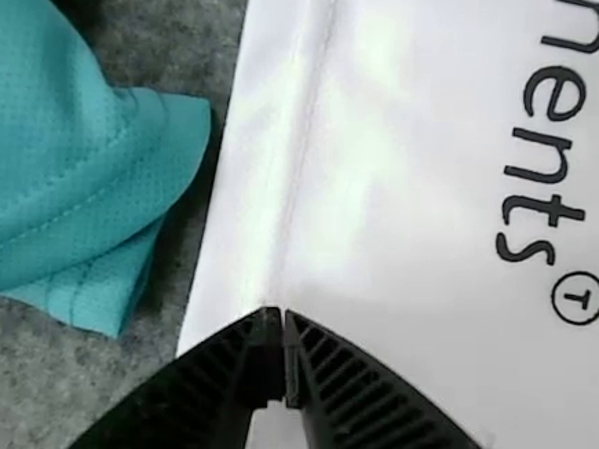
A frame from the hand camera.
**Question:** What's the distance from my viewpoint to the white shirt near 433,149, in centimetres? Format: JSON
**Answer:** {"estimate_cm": 13.7}

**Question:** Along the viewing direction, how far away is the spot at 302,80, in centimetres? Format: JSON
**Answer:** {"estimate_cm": 13.8}

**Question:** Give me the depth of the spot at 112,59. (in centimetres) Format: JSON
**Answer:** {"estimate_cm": 14.6}

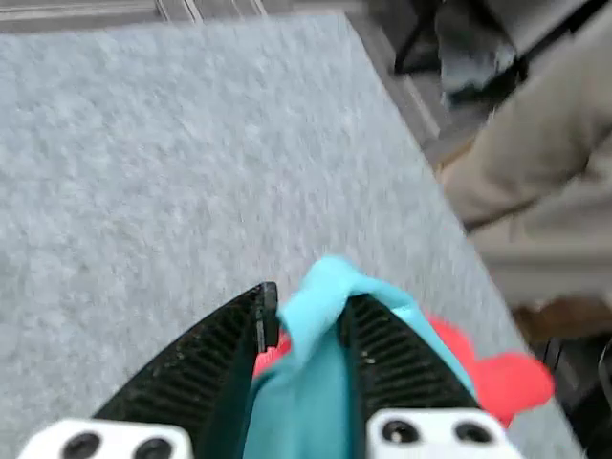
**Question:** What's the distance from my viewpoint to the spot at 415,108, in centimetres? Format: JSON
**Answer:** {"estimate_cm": 141.7}

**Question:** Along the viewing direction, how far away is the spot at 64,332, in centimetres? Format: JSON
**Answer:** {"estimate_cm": 24.9}

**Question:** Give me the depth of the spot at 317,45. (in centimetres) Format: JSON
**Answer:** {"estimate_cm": 39.8}

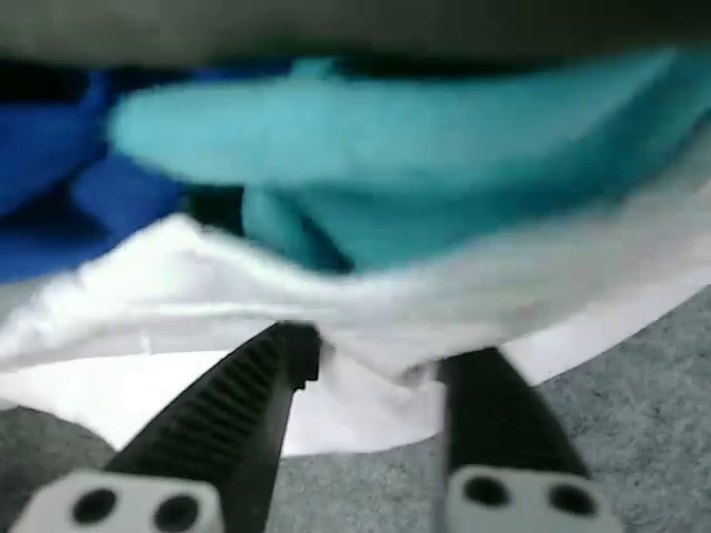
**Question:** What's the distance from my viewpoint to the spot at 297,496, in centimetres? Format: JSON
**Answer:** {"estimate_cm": 21.6}

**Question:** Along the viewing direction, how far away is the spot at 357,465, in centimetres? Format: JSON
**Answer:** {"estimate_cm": 20.5}

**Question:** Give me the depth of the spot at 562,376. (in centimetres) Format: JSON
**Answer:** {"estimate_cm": 17.7}

